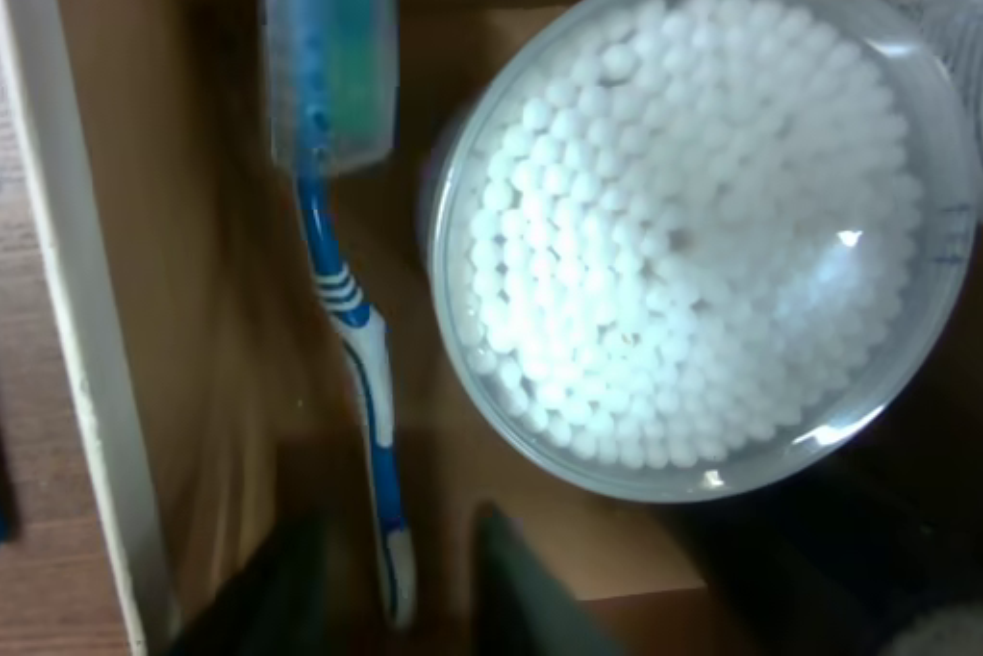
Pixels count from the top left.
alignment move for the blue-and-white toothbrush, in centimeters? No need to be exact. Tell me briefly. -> 1 cm to the left and 7 cm up, roughly.
